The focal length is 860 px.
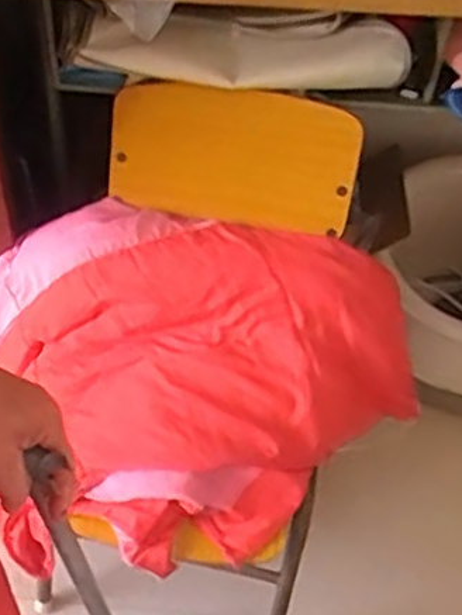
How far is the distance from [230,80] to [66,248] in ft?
0.929

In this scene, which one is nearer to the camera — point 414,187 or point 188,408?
point 188,408

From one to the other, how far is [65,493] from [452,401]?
102.9 cm

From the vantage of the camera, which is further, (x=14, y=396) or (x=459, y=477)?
(x=459, y=477)

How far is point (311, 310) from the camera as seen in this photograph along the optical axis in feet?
3.420

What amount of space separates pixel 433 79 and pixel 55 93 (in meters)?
0.474

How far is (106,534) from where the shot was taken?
1004mm

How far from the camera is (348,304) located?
3.441 feet

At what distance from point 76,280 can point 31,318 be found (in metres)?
0.089

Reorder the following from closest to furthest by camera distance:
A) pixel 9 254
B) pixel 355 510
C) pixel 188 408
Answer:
pixel 188 408
pixel 9 254
pixel 355 510

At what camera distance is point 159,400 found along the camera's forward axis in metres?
1.011

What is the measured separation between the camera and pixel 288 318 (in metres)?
1.041

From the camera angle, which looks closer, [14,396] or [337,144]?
[14,396]

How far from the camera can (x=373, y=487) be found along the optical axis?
1.417 m

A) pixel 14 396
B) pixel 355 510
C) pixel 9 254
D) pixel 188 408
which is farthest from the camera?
pixel 355 510

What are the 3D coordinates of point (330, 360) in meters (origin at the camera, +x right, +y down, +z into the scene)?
(0.117, 0.065, 1.050)

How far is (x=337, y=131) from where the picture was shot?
103.0cm

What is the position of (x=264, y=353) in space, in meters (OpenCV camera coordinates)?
(0.038, 0.056, 1.033)

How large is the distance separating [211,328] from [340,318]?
153 millimetres

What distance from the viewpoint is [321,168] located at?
1.038 metres

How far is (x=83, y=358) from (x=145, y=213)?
0.198 m

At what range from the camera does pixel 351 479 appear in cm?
139.9

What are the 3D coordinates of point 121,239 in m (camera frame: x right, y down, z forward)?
(-0.134, -0.082, 1.047)
